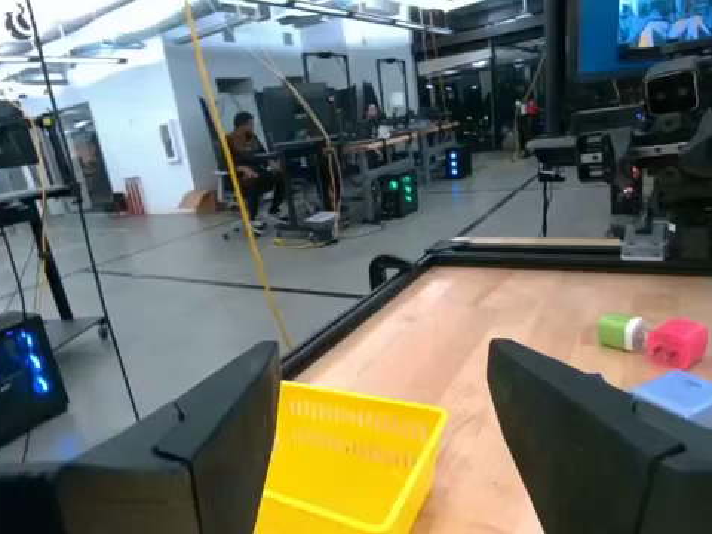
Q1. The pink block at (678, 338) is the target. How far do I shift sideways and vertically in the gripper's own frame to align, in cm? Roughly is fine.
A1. 29 cm to the right; 14 cm down

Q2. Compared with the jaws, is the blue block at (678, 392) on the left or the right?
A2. Right

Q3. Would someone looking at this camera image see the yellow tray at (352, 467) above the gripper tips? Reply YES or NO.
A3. NO

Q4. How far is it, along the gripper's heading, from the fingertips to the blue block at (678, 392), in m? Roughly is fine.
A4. 0.21 m

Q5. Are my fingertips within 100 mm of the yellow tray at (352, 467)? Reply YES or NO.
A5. NO

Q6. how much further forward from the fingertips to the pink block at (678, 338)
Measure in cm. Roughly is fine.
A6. 28 cm

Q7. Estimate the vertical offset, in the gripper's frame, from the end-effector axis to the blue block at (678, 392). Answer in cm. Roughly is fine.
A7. 15 cm down

